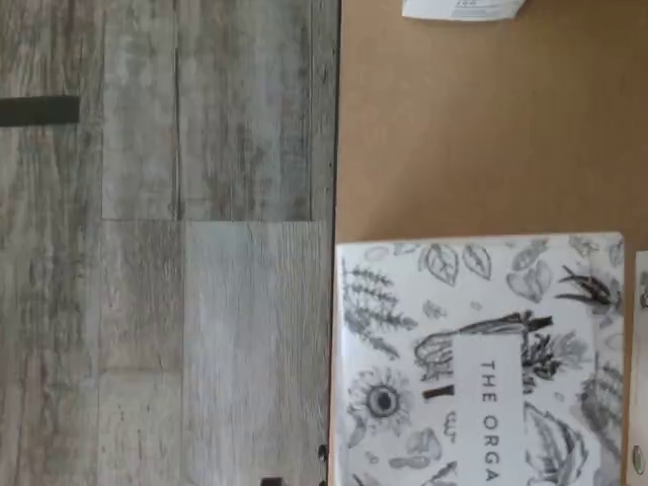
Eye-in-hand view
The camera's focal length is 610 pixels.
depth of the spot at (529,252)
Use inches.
5.3 in
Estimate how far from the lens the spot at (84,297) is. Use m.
0.395 m
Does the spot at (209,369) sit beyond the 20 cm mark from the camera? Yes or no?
yes
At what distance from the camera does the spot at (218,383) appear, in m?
0.393 m
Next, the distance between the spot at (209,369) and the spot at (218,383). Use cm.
1.1 cm
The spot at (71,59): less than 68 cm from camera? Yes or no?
yes
